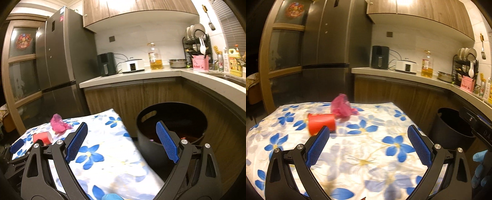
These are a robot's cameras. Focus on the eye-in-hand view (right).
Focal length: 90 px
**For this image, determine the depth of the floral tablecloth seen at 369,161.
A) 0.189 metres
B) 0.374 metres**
A

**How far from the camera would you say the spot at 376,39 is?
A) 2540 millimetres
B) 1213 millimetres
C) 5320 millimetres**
B

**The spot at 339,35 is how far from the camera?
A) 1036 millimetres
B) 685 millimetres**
B

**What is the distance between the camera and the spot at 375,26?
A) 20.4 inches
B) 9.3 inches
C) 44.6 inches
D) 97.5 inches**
C

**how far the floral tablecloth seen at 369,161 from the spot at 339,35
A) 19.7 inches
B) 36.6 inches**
B

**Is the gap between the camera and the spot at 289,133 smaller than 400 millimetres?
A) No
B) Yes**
B

